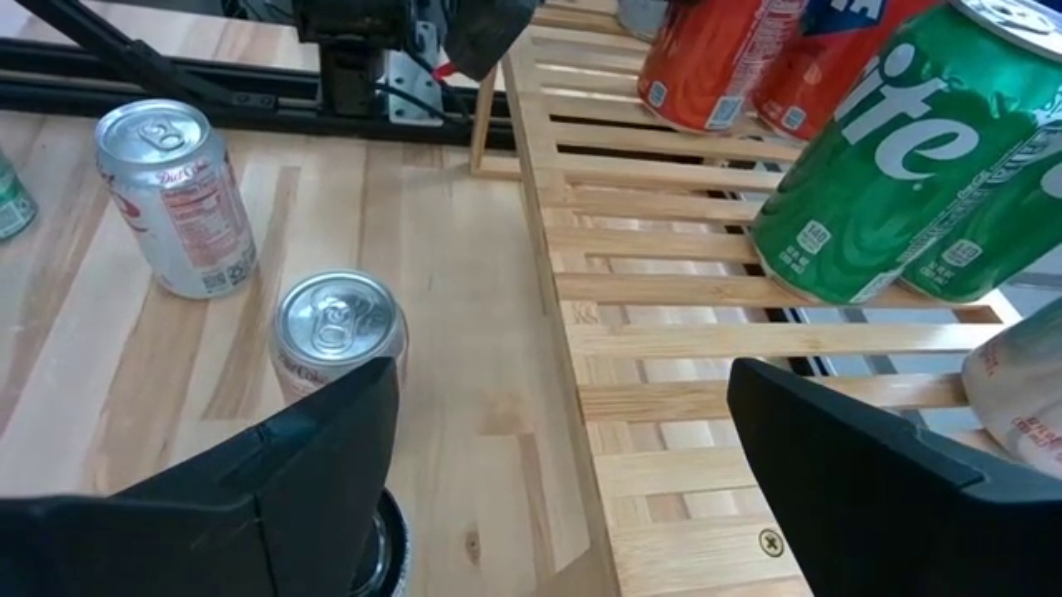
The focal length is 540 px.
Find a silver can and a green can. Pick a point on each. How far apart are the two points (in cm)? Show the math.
Silver can: pixel (341, 320), depth ~ 24.9 cm
Green can: pixel (949, 108), depth ~ 17.3 cm
Gap in the image plane ~ 23.5 cm
Depth gap = 24.9 - 17.3 = 7.6 cm
Total distance = sqrt(gap in the image plane**2 + depth gap**2) = sqrt(23.5**2 + 7.6**2) = 24.7 cm
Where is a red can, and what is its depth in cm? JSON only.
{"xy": [847, 27], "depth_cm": 27.9}
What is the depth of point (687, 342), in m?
0.22
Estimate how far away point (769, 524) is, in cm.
18.2
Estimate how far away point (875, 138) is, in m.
0.19
